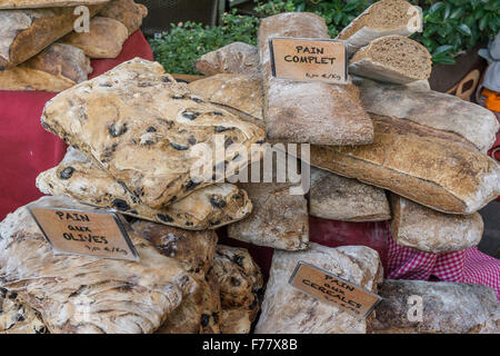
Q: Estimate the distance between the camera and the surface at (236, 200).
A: 83.5cm
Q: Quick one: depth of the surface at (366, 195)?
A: 94.3cm
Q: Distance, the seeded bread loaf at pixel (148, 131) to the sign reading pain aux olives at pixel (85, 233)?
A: 15.2cm
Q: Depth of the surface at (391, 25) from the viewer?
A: 104.5cm
